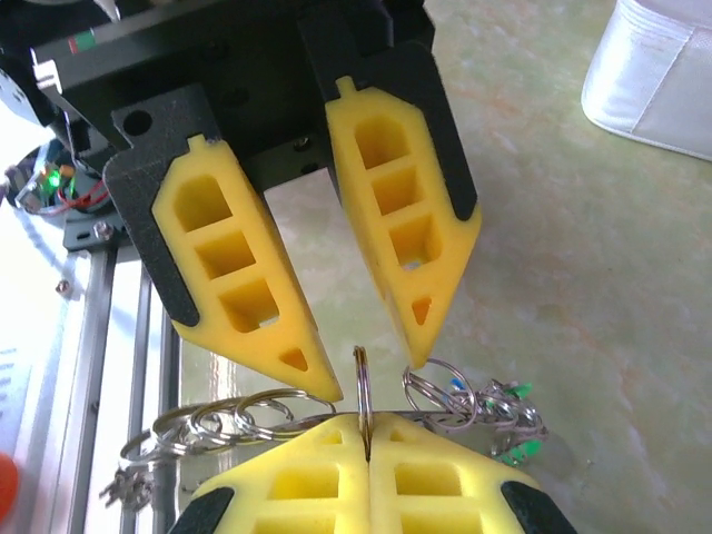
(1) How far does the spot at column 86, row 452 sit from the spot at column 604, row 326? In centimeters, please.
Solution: 33.0 cm.
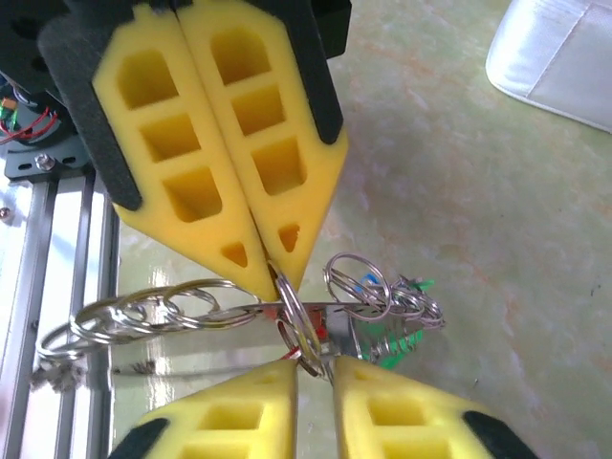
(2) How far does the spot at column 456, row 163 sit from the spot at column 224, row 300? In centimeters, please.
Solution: 21.7 cm.
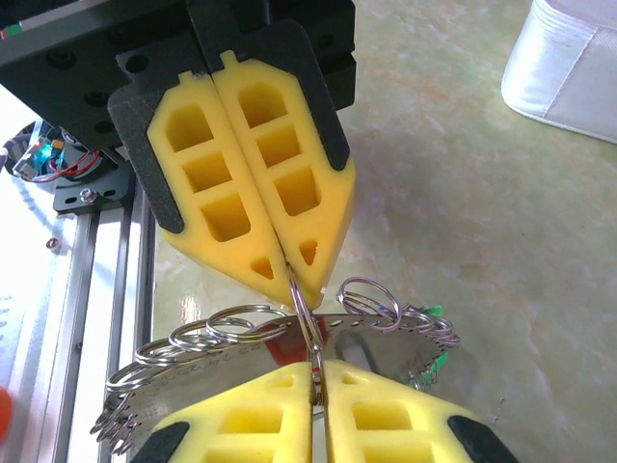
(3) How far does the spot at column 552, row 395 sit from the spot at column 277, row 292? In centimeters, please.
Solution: 23.3 cm.
